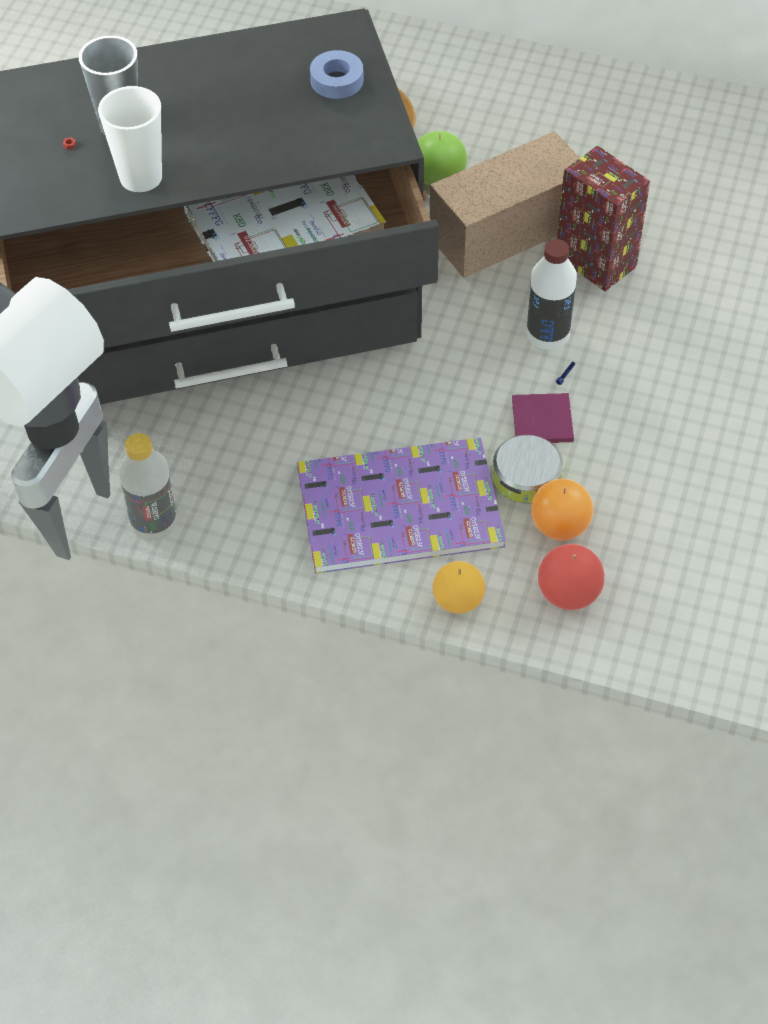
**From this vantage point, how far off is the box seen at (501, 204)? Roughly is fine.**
8 feet

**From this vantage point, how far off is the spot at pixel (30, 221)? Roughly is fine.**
7 feet

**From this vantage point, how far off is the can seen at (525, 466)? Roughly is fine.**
7 feet

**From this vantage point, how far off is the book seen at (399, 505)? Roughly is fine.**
7 feet

